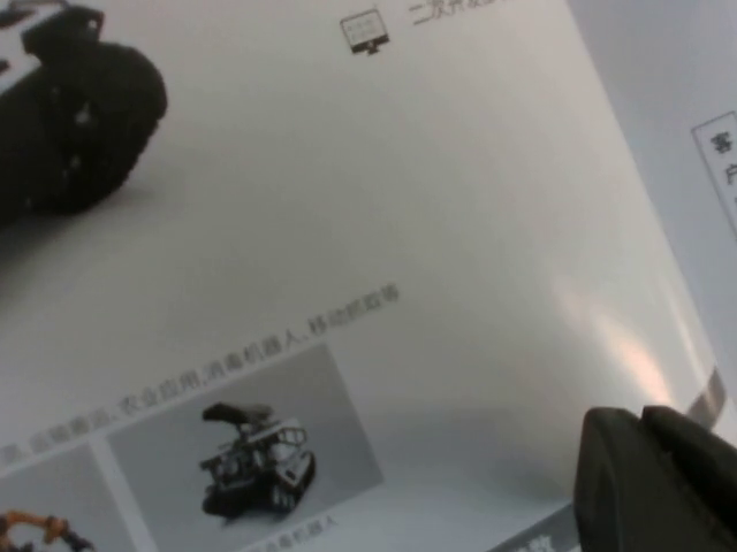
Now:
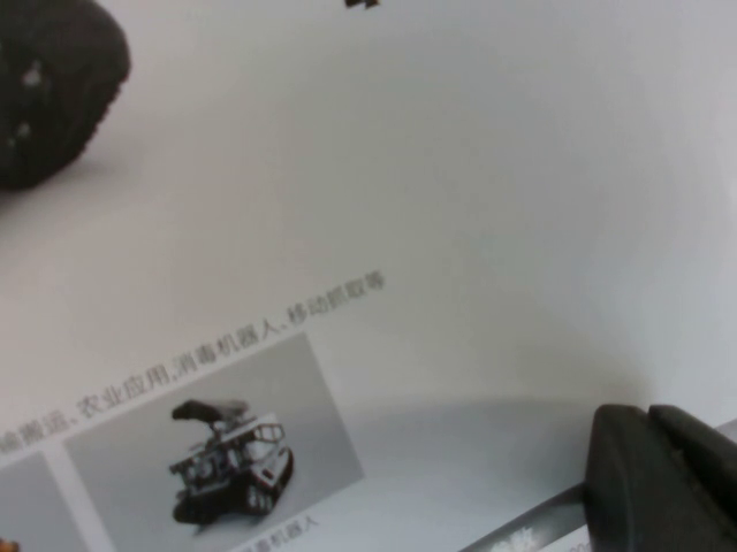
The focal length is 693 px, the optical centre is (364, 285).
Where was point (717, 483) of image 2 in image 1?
on the gripper
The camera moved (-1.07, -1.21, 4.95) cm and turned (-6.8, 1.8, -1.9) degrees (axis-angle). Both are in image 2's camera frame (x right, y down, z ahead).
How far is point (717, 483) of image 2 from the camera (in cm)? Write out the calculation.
Same point in image 1: it moves with the camera, so can't triangulate
Estimated depth ≈ 8.7 cm
